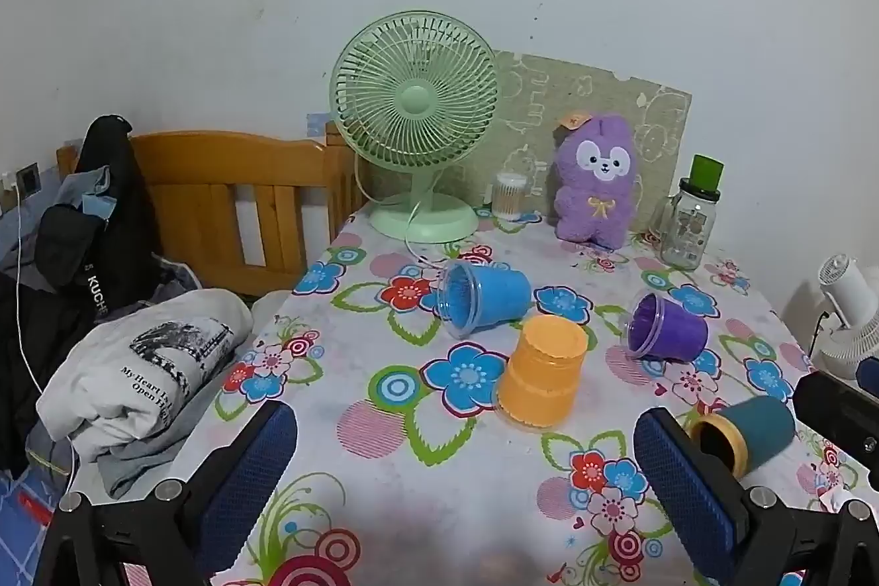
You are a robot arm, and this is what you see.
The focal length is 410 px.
If the green lid at [707, 173] tows the green desk fan at [415, 124] behind it, which way is the pair heading in the image, left or right?
Right
To shift a zoomed-in viewing window from the cotton-swab jar at [509, 197] over to the green lid at [707, 173], would the window move right or left?
Right
If the arm slides the purple cup at [666, 326] to the right in the image, does that move it toward or away from the cotton-swab jar at [509, 197]?
Away from
Is the list [the purple cup at [666, 326], the green desk fan at [415, 124]] already sorted by image x from smallest to largest, with x growing rightward?
No
If a photographer sorted just the orange cup at [542, 371] and the green desk fan at [415, 124] into near and far layers, would the orange cup at [542, 371] go in the foreground or the background?
The foreground
